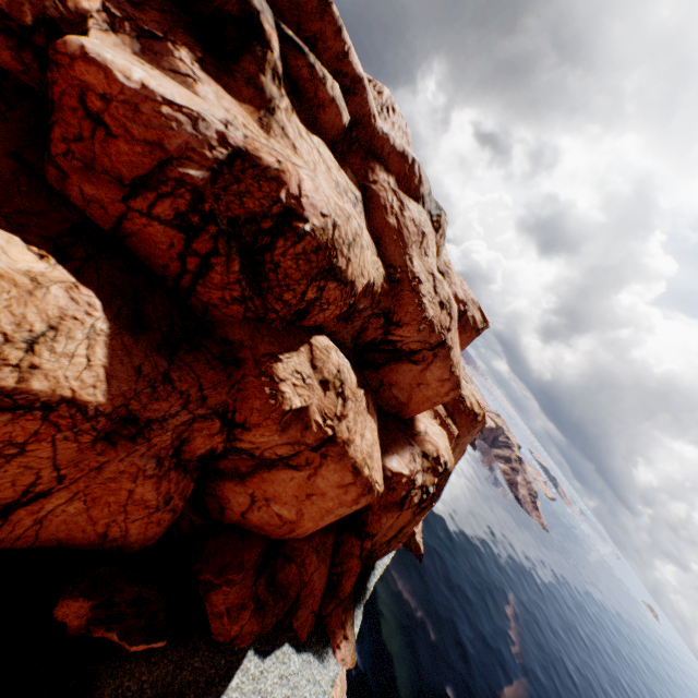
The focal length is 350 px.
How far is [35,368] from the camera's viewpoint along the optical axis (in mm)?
11547

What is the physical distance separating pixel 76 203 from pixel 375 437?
77.6ft

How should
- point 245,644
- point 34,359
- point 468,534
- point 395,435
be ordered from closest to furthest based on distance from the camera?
point 34,359 < point 245,644 < point 395,435 < point 468,534

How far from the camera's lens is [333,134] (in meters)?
26.7

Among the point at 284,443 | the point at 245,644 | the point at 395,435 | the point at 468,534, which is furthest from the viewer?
the point at 468,534

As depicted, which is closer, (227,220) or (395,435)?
(227,220)

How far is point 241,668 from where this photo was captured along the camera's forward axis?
75.0 feet

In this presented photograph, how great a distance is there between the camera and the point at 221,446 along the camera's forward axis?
20.5 metres

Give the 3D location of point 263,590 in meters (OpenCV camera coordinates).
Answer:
(-5.94, 16.76, 24.22)

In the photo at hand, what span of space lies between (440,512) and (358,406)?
176 feet

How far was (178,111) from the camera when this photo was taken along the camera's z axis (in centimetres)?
1545

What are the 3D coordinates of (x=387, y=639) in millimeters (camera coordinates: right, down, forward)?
(4122, 30944, 37156)

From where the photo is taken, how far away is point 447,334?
34.1m

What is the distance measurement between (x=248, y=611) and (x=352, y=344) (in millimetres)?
20194

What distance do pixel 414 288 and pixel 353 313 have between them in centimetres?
635

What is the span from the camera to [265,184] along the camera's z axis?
57.4 feet

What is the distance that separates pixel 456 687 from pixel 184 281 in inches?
2099

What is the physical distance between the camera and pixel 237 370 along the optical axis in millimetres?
19953

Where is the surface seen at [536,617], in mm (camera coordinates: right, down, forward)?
(39760, 57148, 74188)

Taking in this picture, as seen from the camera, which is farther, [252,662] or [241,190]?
[252,662]

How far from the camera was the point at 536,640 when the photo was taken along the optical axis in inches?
2638

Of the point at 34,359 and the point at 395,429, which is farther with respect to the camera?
the point at 395,429

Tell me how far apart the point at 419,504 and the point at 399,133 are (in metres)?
39.2
